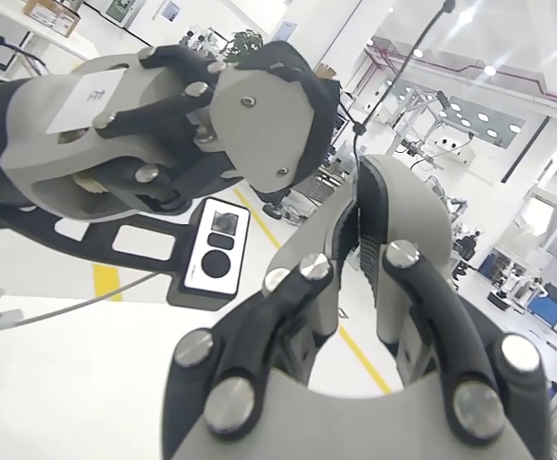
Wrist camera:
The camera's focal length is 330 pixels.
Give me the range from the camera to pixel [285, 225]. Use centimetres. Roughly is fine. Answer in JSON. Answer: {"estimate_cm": 397}
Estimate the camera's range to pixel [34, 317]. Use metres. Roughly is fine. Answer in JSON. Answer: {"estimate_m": 0.51}
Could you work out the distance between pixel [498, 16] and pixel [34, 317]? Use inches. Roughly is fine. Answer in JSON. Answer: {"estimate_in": 480}
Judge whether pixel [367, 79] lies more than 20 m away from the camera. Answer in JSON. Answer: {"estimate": false}
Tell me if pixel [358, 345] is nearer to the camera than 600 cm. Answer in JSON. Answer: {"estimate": true}
